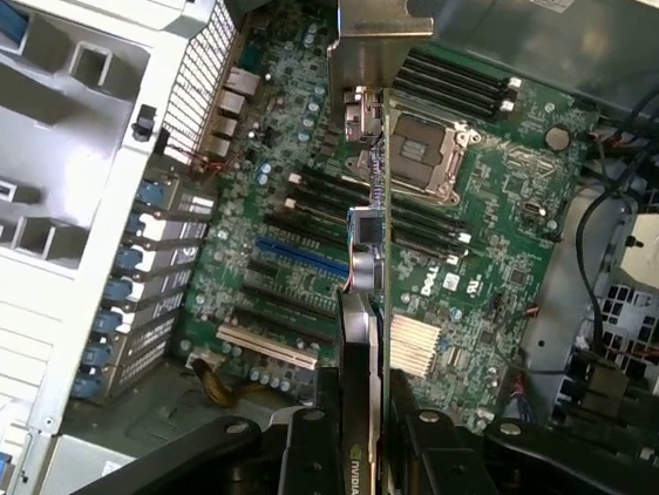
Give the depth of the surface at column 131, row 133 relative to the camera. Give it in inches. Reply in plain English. Depth: 9.5 inches.
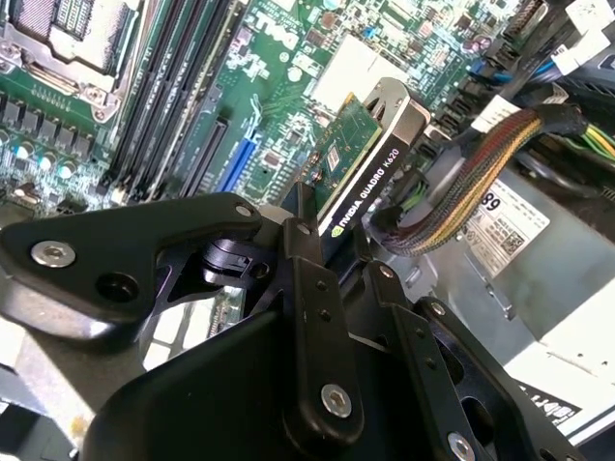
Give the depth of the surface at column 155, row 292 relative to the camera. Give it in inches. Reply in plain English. Depth: 2.8 inches.
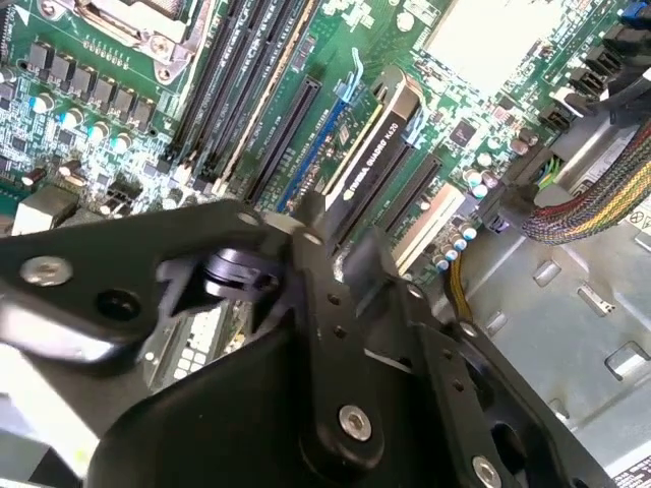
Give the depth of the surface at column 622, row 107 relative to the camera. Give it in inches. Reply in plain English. Depth: 7.3 inches.
